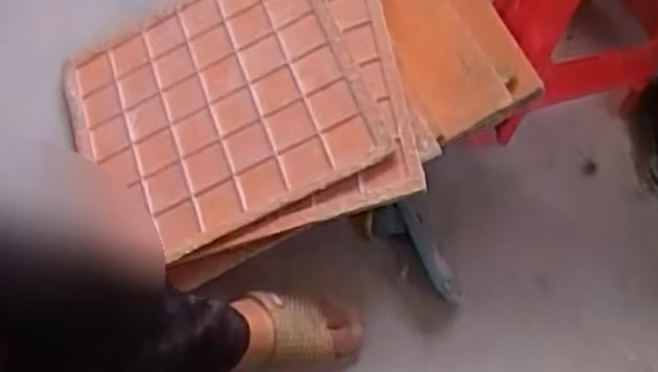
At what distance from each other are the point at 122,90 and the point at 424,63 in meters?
0.360

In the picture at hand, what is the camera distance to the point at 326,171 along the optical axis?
0.856 metres

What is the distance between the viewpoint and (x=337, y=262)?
3.176ft

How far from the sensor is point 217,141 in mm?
908

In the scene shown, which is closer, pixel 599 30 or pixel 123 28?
pixel 123 28

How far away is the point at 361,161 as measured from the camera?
84.4 cm

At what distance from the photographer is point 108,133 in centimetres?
96.2

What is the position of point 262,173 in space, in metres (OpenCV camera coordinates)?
(-0.073, -0.014, 0.885)

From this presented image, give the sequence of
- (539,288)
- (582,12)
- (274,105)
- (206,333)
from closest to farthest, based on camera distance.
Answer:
(206,333) → (274,105) → (539,288) → (582,12)

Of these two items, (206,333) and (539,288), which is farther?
(539,288)

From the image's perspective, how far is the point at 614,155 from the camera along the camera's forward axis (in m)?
1.069

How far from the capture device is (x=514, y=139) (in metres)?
1.054

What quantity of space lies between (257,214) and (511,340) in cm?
33.4

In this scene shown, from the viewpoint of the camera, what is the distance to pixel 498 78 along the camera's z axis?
85.2 centimetres

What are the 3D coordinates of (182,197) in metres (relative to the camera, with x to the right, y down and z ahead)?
(-0.166, 0.013, 0.905)

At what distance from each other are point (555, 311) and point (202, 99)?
48.5 cm

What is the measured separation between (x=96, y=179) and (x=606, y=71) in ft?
1.996

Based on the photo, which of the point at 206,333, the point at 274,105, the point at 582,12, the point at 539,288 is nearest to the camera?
the point at 206,333

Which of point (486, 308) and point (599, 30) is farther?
point (599, 30)

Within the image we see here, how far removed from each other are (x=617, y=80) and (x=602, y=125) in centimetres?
11.6

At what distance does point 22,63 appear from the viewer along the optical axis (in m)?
1.009

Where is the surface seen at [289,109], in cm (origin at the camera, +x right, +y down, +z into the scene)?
(-4.4, -8.5, 89.7)

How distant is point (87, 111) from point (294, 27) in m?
0.278
